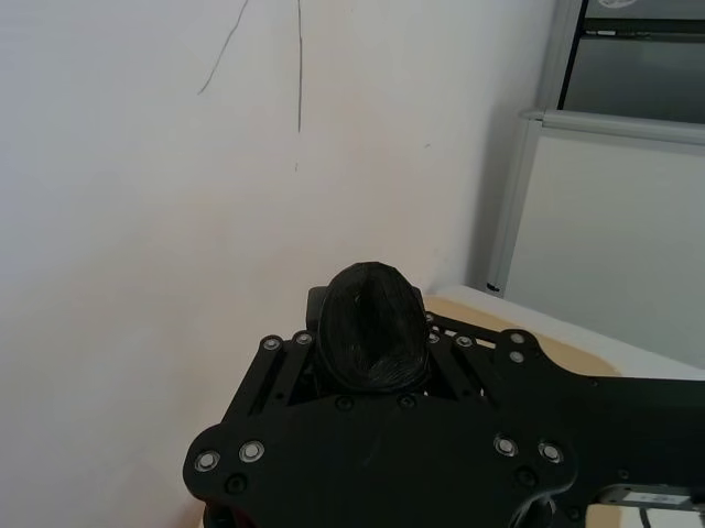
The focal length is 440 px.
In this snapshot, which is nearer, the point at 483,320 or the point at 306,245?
the point at 306,245

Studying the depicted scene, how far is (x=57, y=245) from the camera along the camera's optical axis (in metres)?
0.192

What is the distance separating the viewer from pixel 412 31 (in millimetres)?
360

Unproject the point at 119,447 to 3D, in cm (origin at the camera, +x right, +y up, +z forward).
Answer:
(-13.8, -10.8, 25.5)

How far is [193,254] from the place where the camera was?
0.261 meters

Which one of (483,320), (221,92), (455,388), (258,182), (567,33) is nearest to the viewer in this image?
(455,388)

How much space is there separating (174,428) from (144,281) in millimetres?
114

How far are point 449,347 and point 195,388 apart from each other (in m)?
0.213

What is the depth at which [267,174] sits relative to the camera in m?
0.282

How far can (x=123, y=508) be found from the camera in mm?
273

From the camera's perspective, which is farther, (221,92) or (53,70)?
(221,92)

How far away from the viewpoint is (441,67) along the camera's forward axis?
0.421 metres

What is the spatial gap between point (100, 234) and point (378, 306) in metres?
0.145

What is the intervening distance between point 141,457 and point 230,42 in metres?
0.253

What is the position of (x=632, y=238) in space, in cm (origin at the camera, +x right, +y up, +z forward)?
(37.8, 3.7, 57.7)

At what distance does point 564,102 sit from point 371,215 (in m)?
0.586

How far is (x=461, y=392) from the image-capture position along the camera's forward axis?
127 millimetres

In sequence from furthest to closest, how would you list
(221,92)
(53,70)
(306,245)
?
(306,245) > (221,92) > (53,70)

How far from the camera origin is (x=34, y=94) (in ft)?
0.545

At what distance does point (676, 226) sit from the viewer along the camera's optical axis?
1.790 ft

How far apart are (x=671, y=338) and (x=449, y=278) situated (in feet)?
1.038

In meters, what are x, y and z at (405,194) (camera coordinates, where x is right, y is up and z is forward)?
(0.056, 0.074, 0.448)

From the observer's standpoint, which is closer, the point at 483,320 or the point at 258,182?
the point at 258,182
